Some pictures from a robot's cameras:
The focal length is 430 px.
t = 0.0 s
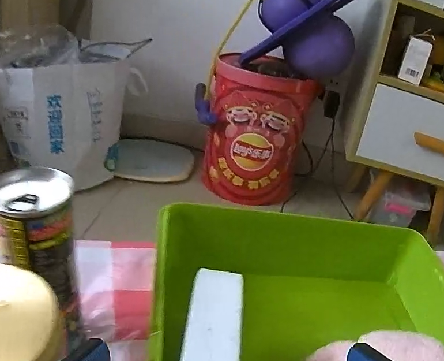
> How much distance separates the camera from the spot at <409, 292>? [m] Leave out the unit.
0.379
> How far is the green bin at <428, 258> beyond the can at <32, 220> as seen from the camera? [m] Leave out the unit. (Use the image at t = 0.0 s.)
0.141
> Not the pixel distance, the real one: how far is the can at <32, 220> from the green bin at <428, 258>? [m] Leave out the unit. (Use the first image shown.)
0.332
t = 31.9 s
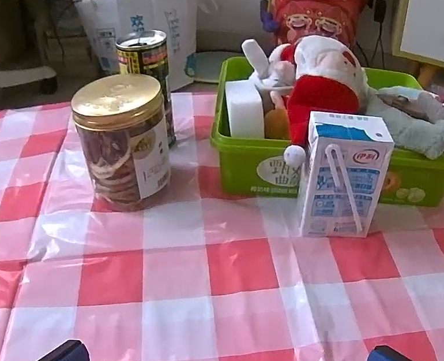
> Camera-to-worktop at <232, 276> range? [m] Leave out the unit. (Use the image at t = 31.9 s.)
0.343
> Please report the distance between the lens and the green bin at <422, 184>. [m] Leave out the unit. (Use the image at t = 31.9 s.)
0.396
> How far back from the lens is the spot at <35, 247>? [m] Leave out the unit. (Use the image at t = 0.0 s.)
0.228
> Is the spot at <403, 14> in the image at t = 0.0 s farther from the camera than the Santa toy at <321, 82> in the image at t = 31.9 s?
Yes.
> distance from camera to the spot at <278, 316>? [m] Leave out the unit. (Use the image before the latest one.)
0.352
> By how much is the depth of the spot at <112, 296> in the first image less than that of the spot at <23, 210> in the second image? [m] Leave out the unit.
0.072
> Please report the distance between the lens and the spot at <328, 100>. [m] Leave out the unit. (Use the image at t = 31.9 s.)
0.374
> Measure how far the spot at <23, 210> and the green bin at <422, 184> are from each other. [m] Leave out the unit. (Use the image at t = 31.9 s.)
0.404
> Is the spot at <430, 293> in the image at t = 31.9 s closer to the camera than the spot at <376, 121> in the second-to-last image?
Yes.
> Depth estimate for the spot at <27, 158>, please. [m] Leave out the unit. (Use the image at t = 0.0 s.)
0.988
